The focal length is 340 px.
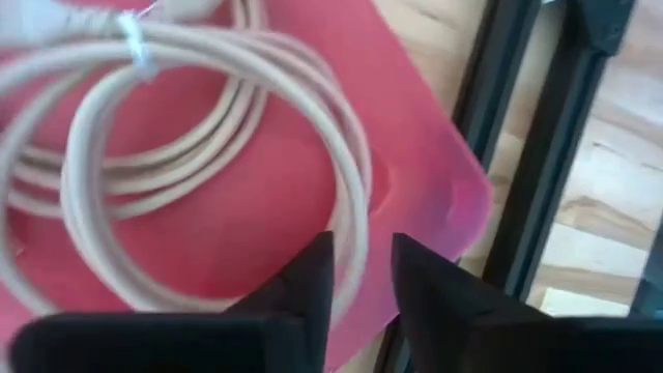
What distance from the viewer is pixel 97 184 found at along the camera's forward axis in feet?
0.415

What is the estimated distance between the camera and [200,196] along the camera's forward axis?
15.8 centimetres

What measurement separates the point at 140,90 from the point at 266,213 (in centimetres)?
7.8

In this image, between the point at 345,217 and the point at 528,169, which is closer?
the point at 345,217

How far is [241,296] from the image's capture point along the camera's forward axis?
0.556ft

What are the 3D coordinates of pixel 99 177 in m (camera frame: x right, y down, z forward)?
(-0.088, -0.004, 0.126)

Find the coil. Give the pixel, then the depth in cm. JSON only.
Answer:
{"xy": [198, 115], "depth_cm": 15.2}

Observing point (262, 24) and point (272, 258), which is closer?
point (262, 24)

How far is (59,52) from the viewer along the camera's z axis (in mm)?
102

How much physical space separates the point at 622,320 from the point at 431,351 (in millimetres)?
46

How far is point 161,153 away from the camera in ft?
0.471

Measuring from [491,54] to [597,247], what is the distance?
0.525 ft

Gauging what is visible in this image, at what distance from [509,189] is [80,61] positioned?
0.218 meters

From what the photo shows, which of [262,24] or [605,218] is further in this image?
[605,218]

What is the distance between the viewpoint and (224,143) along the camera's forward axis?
0.497 ft

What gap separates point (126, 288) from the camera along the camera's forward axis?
137 millimetres

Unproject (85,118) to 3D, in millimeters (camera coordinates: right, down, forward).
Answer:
(-83, -23, 112)

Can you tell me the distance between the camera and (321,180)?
17.3cm
